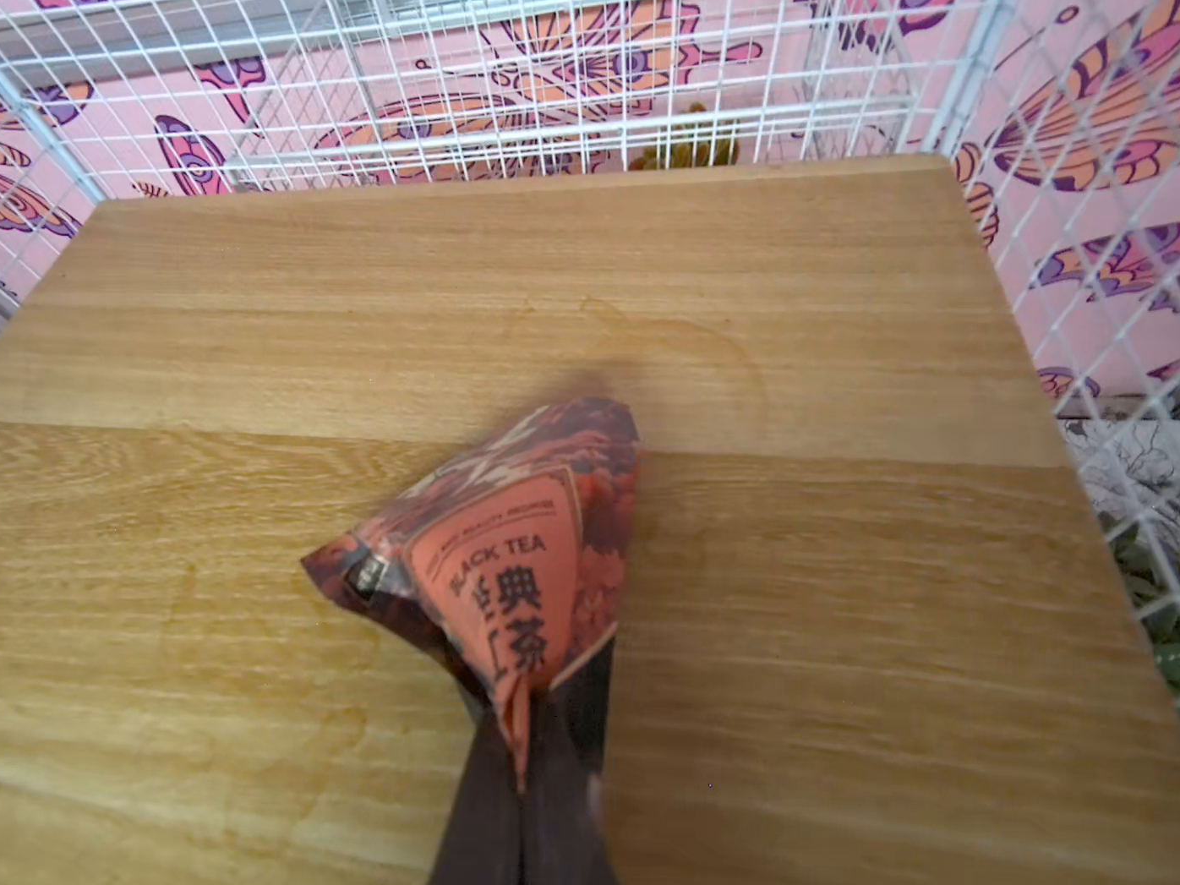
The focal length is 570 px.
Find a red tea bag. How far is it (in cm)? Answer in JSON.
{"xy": [483, 567], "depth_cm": 8.9}
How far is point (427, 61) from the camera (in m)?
0.393
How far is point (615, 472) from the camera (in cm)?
10.6
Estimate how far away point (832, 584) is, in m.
0.105
